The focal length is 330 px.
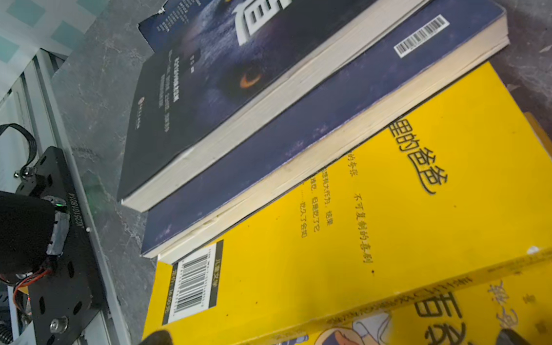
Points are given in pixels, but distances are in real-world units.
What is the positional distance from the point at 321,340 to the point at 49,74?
20.19 inches

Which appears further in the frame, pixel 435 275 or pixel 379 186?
pixel 379 186

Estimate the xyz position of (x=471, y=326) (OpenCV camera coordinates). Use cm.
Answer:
(6.6, 4.8, 10.0)

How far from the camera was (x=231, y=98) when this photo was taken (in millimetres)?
188

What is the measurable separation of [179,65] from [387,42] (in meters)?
0.156

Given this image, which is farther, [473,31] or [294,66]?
[294,66]

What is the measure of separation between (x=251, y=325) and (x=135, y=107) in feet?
0.594

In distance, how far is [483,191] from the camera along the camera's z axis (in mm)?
108

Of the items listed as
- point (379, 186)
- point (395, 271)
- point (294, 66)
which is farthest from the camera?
point (294, 66)

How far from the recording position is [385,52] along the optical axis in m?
0.151

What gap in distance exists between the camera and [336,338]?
0.130 meters

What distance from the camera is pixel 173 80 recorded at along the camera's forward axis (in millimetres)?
246

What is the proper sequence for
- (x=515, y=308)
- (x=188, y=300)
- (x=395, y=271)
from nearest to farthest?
(x=515, y=308) → (x=395, y=271) → (x=188, y=300)

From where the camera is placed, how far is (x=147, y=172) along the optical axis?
0.686 ft

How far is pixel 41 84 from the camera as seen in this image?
19.72 inches

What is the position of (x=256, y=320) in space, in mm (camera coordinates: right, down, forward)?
(-7, 61, 150)

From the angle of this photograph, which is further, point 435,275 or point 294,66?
point 294,66

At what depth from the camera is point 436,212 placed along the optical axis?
117 millimetres

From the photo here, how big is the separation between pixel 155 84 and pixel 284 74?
0.131 metres

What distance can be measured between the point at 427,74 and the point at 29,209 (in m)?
0.333

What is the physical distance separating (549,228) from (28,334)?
399 mm

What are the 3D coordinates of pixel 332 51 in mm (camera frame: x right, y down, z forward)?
(29, -56, 160)

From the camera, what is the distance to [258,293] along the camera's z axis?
6.15 inches
